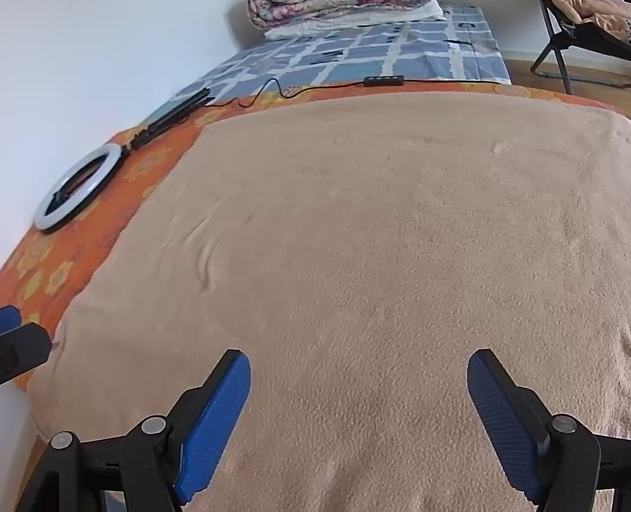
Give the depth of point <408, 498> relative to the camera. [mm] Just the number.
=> 149
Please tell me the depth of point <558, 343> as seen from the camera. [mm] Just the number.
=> 178
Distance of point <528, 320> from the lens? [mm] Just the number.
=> 196
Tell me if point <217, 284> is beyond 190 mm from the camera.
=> yes
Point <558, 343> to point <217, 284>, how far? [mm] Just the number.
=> 264
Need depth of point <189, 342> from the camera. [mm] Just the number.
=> 257
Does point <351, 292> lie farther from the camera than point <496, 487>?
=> yes
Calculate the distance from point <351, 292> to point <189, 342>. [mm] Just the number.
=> 131
